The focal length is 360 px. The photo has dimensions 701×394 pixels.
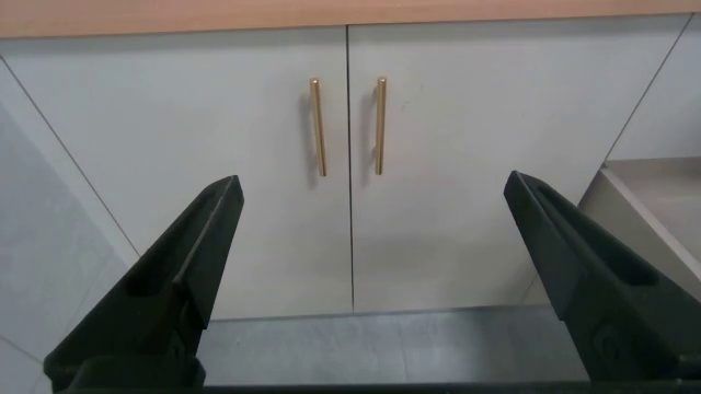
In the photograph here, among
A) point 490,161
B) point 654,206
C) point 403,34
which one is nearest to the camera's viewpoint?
point 403,34

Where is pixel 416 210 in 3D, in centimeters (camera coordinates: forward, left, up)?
(60.3, -11.2, -1.7)

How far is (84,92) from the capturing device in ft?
1.356

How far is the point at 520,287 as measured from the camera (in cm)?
79.9

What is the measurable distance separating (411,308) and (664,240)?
1.623 ft

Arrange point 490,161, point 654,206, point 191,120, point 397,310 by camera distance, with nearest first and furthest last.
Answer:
1. point 191,120
2. point 490,161
3. point 654,206
4. point 397,310

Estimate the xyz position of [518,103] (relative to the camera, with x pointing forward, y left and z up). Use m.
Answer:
(0.469, -0.222, 0.128)

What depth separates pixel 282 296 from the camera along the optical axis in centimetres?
76.0

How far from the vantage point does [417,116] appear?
18.62 inches

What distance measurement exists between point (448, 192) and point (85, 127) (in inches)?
20.31

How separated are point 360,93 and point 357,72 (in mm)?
28

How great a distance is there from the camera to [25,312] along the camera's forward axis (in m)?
0.458

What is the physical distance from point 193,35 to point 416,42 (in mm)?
242

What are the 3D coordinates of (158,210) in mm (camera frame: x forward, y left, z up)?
(558, 301, -16)

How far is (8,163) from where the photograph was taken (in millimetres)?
434

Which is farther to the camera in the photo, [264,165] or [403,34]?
[264,165]

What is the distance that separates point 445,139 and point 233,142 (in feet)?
0.955

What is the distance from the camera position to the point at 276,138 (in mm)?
479

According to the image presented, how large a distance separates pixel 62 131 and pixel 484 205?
0.620 meters

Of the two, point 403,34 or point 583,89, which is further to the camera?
point 583,89

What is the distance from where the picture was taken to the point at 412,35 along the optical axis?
393mm

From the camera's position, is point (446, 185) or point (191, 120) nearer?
point (191, 120)

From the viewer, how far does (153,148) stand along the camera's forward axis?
1.561ft
